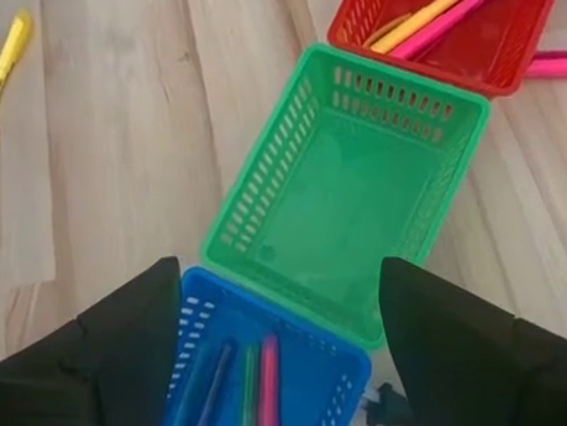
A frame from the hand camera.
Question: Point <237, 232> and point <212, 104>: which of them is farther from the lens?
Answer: point <212, 104>

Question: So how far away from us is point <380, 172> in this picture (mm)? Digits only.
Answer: 327

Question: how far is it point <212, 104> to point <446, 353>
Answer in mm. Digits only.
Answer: 310

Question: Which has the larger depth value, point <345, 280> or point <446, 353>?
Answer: point <345, 280>

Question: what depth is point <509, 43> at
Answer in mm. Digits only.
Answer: 318

